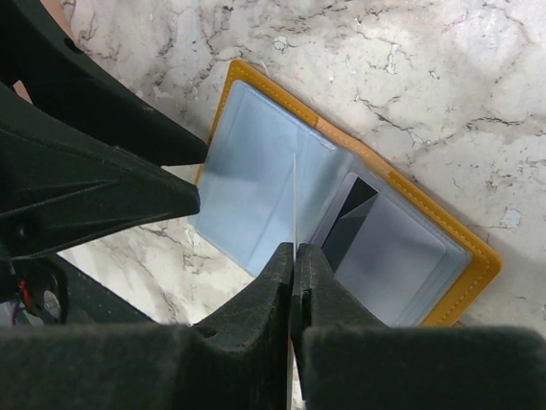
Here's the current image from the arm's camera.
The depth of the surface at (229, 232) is 0.235 meters.
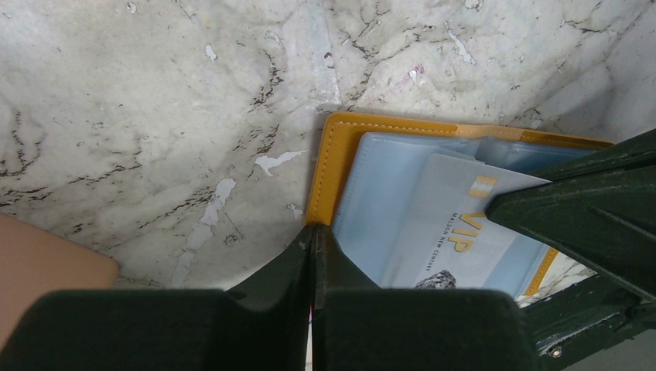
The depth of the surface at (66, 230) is 0.120 meters.
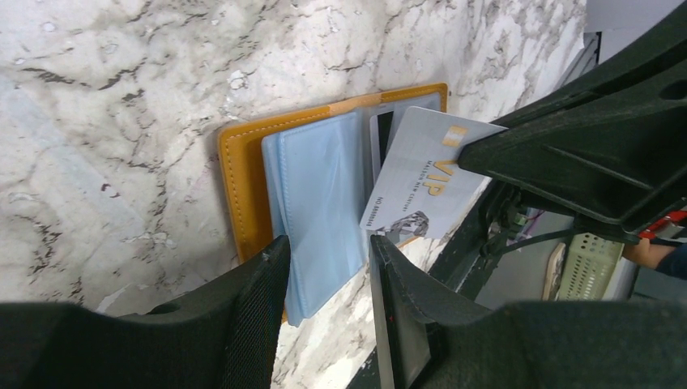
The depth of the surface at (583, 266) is 0.741 meters.
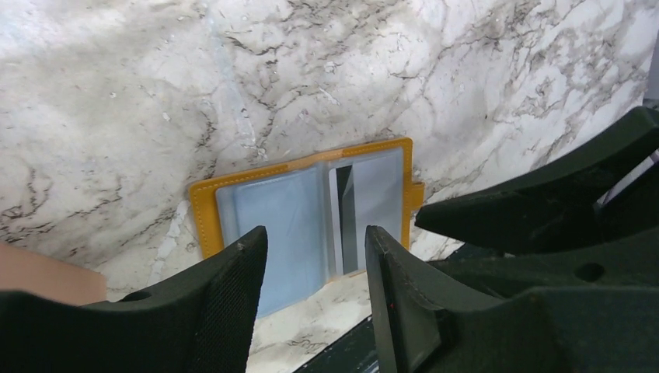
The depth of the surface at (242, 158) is 0.196 meters.
